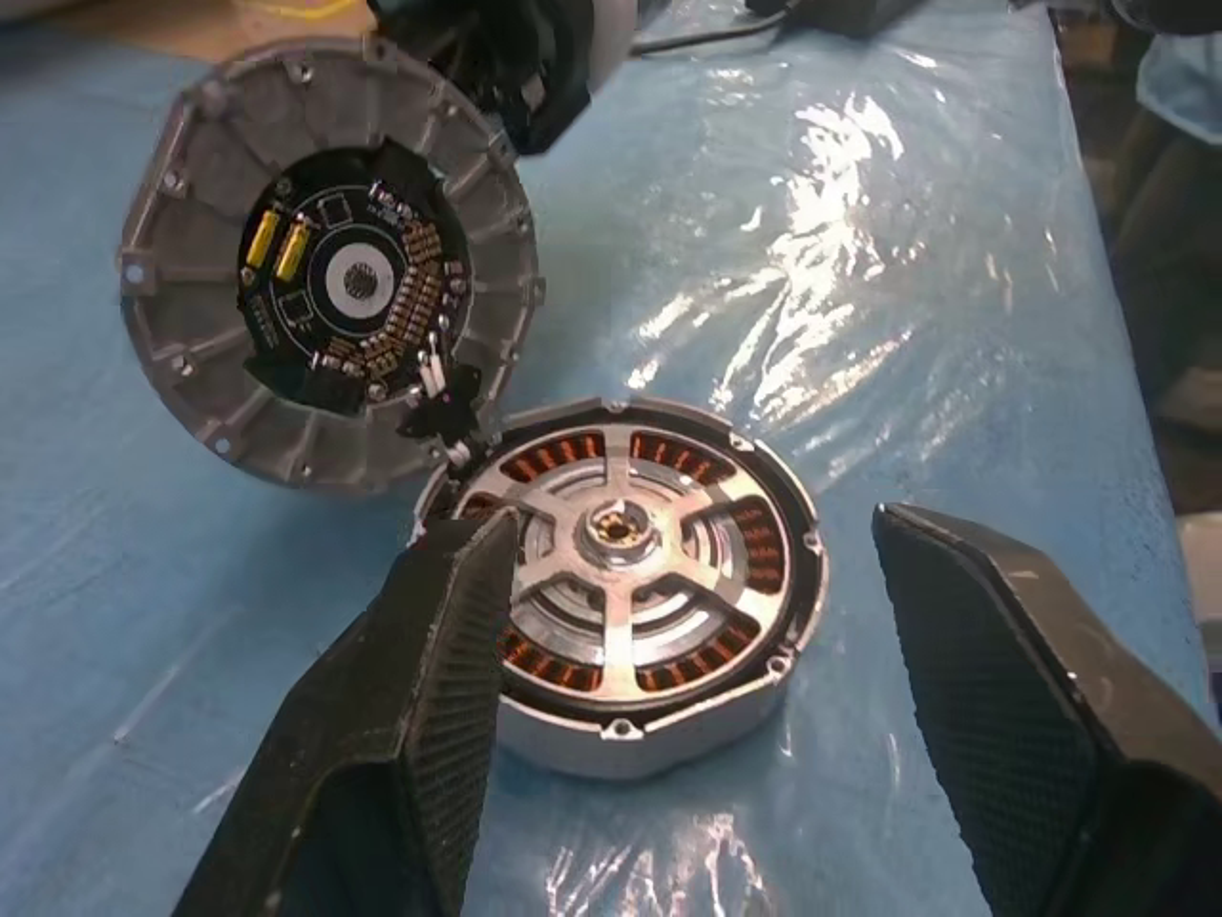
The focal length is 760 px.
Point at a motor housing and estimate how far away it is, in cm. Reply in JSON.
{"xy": [631, 583], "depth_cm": 16.8}
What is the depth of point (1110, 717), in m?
0.060
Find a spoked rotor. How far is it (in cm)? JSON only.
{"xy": [615, 547], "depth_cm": 17.4}
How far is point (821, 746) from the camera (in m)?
0.176
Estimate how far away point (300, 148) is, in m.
0.157
